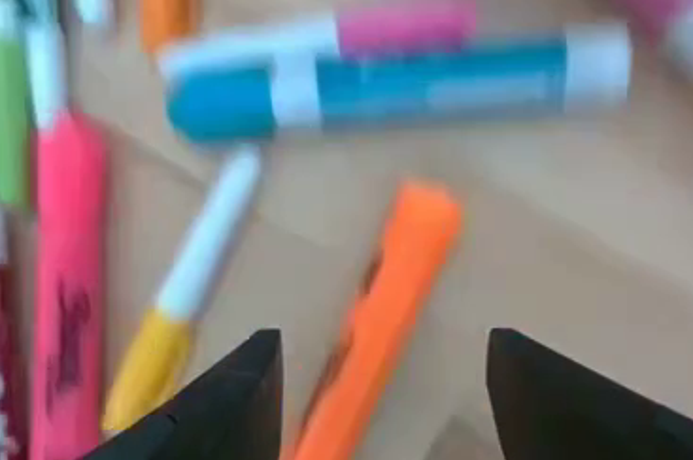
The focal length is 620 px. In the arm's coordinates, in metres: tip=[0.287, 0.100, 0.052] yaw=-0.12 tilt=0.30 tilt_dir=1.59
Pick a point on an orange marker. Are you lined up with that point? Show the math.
Orange marker: at (363, 364)
Spot straight below the gripper: (376, 303)
Error right in the picture ~ -0.003 m
Error up in the picture ~ -0.015 m
Picture right, in the arm's axes = (cos(yaw), sin(yaw)) = (cos(-0.12), sin(-0.12)) = (0.993, -0.120)
Picture up, in the arm's axes = (-sin(yaw), cos(yaw)) = (0.120, 0.993)
Move = error right * picture right + error up * picture up = -0.003 * (0.993, -0.120) + (-0.015) * (0.120, 0.993) = (-0.005, -0.015) m
Goal = tip + move = (0.287, 0.100) + (-0.005, -0.015) = (0.282, 0.085) m
Length of the move = sqrt((-0.005)**2 + (-0.015)**2) = 0.016 m
Lined up (within 0.02 m)? 0.016 < 0.02, so yes
